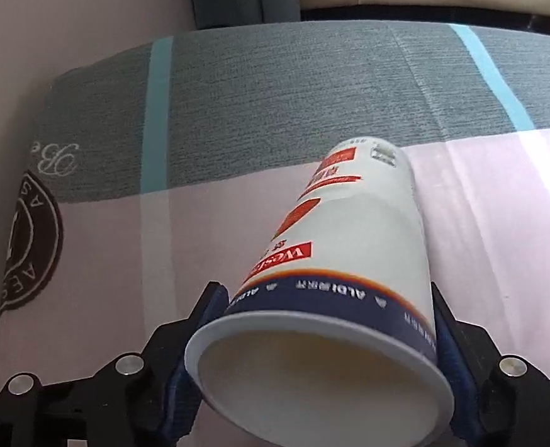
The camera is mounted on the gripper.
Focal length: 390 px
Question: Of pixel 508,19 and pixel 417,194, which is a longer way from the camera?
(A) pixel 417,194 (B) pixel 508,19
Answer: (B)

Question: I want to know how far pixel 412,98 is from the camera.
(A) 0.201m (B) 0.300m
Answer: (A)

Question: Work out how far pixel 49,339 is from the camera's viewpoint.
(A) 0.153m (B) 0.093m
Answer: (A)

